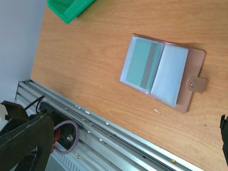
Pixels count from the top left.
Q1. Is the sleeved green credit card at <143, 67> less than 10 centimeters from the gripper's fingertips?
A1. no

